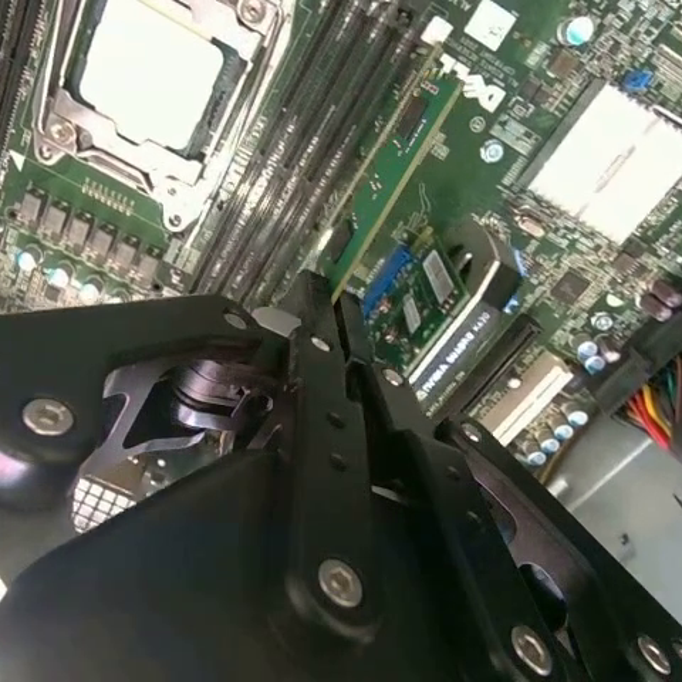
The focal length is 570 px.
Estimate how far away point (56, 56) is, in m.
0.20
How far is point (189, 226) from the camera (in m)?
0.23
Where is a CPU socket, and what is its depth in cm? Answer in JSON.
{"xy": [152, 85], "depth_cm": 19.8}
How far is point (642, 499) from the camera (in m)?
0.22
